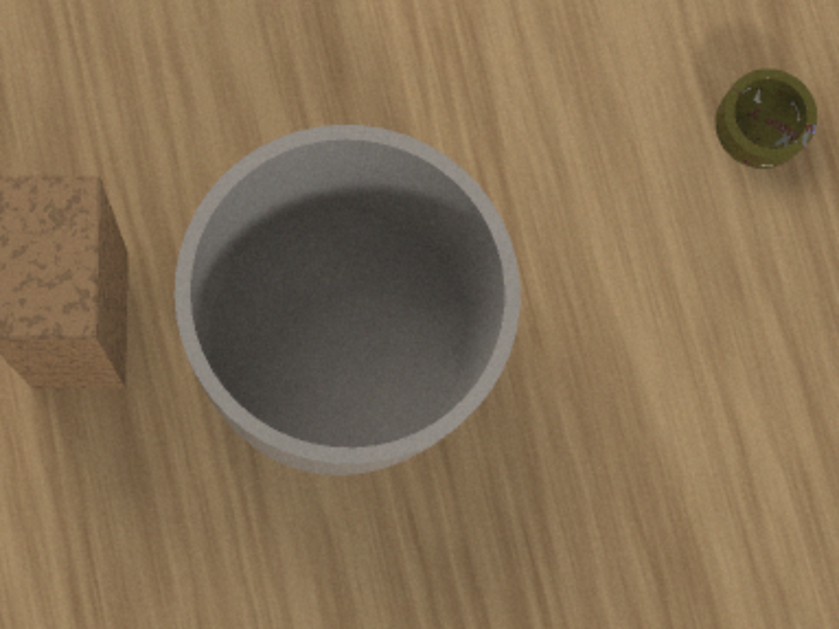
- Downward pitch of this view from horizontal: 78°
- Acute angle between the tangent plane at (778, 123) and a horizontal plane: 0°
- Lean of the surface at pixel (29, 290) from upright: 90°
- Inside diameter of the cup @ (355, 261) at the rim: 3.4 inches
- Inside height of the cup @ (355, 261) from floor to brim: 2.6 inches
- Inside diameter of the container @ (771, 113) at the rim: 0.9 inches
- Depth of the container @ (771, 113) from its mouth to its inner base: 0.4 inches
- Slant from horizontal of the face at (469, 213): 87°
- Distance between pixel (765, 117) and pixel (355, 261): 5.6 inches
